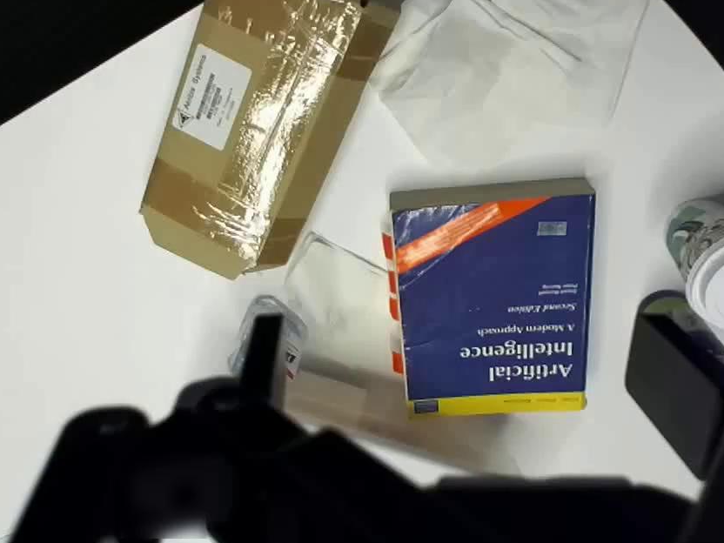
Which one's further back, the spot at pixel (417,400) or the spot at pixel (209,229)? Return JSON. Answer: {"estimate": "spot at pixel (417,400)"}
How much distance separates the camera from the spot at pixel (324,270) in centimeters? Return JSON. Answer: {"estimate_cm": 65.4}
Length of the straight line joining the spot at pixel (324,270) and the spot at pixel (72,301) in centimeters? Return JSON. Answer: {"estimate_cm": 28.3}
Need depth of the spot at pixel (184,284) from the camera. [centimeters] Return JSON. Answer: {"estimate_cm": 67.2}
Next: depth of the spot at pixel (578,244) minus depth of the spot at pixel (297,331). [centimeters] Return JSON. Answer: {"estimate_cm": -9.9}
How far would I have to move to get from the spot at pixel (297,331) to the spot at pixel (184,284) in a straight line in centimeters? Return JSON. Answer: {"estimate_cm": 13.1}
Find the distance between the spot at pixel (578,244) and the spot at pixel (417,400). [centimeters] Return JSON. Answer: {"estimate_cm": 23.0}
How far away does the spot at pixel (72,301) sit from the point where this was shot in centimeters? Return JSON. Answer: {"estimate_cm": 68.8}
